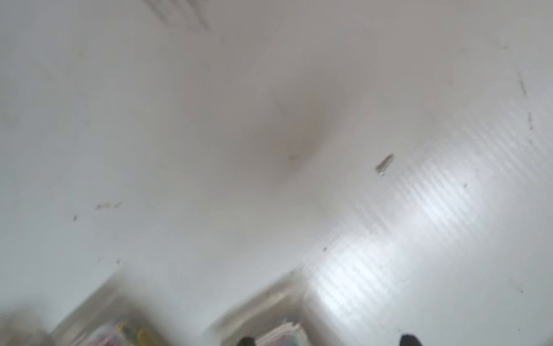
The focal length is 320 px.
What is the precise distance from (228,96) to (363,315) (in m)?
0.111

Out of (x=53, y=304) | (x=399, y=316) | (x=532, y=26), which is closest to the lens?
(x=532, y=26)

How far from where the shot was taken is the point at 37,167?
0.519ft

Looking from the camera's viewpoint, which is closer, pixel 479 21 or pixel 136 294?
pixel 479 21

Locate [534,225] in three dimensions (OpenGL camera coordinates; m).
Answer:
(0.114, -0.021, -0.126)

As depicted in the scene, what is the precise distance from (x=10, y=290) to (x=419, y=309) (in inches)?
7.65

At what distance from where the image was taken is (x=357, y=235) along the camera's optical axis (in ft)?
0.460

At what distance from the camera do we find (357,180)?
13.6 centimetres

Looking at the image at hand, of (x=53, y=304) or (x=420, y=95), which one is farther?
(x=53, y=304)

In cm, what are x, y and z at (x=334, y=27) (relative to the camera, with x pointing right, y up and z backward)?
(2.4, 5.5, -12.7)

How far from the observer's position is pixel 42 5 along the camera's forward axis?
0.146m

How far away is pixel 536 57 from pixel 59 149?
20.4cm

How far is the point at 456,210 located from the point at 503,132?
3.6 centimetres

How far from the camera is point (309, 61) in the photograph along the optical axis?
13.1 cm

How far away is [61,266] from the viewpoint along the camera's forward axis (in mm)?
166

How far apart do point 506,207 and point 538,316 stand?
0.176ft

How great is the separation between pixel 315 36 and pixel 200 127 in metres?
0.060

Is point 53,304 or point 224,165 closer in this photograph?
point 224,165

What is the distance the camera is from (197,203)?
15.0 cm

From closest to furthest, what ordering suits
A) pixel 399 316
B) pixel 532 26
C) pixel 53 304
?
1. pixel 532 26
2. pixel 399 316
3. pixel 53 304

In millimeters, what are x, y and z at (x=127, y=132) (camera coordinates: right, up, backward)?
(-62, 16, -149)

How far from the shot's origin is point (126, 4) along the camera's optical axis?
140 millimetres

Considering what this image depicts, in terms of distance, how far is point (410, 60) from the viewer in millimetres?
124
